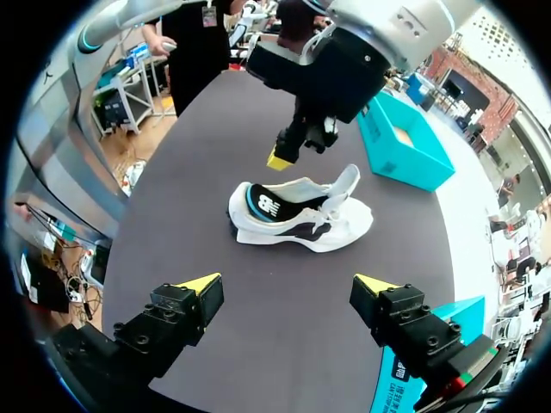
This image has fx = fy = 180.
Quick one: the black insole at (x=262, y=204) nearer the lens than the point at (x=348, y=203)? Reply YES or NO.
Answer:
YES
